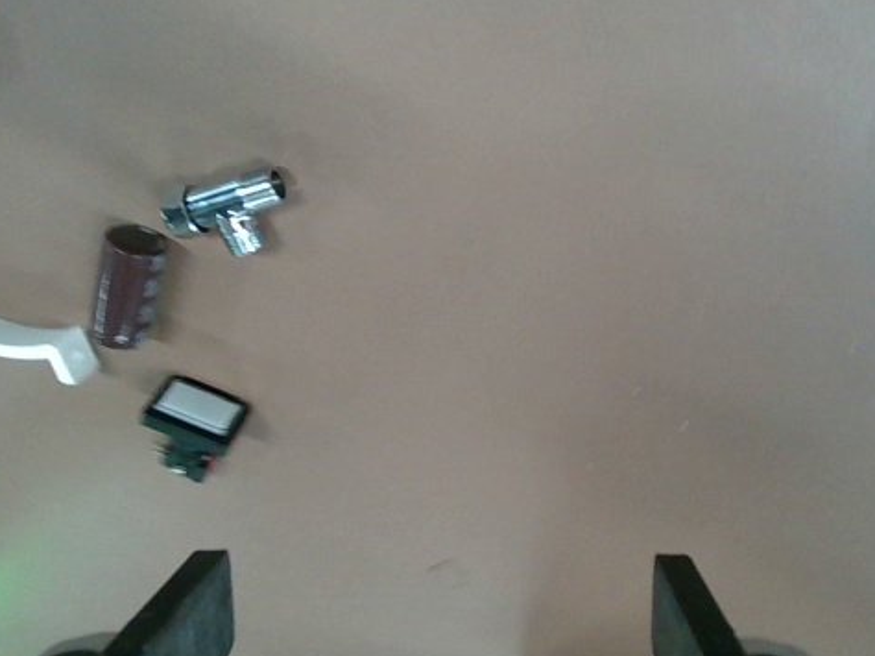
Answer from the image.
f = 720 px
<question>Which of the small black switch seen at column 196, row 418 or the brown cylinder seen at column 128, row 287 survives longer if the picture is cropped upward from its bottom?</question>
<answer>the brown cylinder</answer>
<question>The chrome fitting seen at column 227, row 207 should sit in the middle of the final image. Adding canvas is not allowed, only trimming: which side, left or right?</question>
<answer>right</answer>
